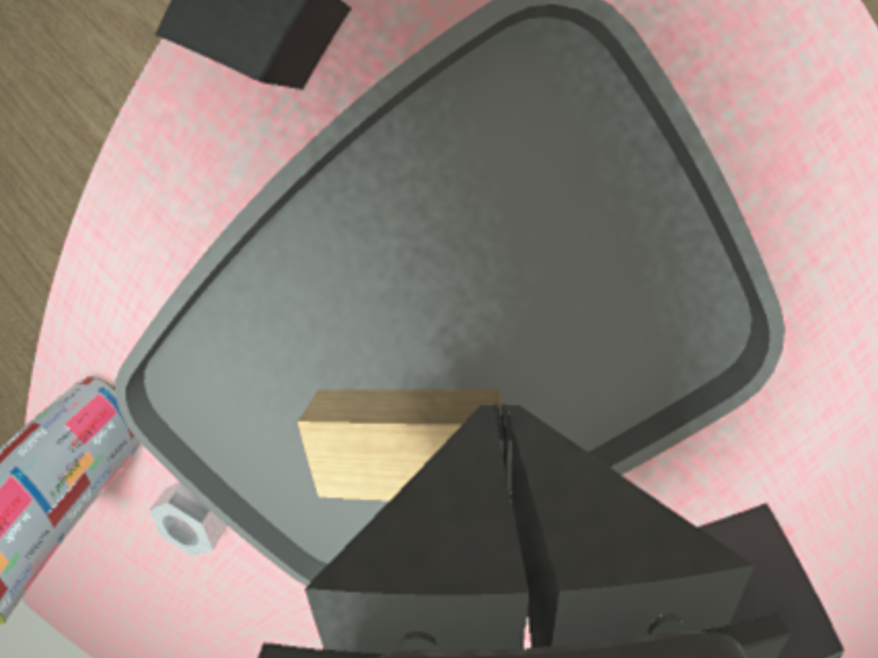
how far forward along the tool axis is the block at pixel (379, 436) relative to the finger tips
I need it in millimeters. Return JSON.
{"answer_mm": 19}
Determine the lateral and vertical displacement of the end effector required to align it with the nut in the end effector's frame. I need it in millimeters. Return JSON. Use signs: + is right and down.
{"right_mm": -159, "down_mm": 75}
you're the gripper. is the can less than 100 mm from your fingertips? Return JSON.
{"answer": false}
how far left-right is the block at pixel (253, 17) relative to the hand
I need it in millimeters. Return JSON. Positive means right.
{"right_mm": -71}
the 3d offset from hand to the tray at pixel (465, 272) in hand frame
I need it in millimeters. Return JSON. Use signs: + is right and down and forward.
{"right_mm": -10, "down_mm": -46, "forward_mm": 32}
